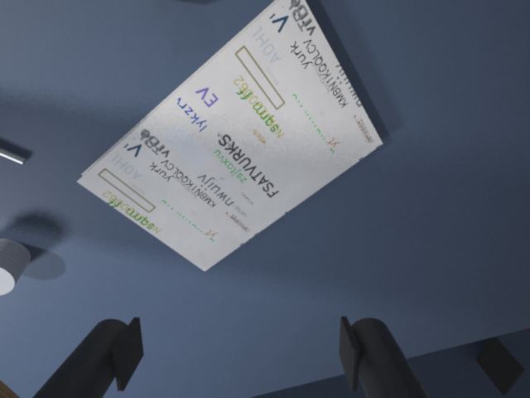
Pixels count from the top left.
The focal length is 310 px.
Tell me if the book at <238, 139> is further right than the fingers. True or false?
false

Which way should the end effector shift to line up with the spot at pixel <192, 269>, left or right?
left

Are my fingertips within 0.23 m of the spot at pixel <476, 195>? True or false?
false

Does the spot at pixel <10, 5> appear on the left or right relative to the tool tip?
left

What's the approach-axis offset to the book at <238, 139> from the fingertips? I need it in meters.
about 0.157 m

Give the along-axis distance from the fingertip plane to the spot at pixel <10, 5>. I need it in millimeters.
about 113 mm

